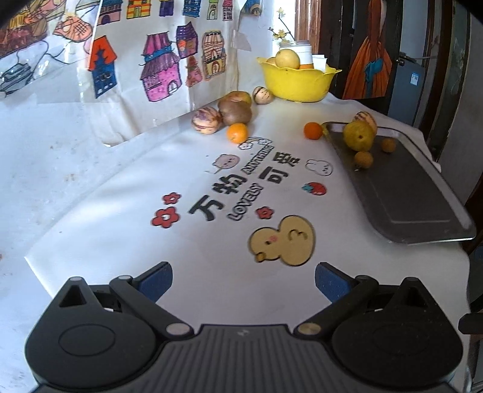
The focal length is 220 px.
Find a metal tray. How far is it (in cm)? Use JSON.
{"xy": [410, 203], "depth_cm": 24.9}
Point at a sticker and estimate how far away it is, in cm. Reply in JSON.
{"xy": [290, 243], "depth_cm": 21.1}
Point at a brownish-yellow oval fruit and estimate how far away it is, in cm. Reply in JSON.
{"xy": [207, 120], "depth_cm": 34.7}
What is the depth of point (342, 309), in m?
0.069
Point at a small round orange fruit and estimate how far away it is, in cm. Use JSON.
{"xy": [237, 133], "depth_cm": 33.2}
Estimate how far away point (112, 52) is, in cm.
19.9
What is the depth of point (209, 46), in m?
0.345
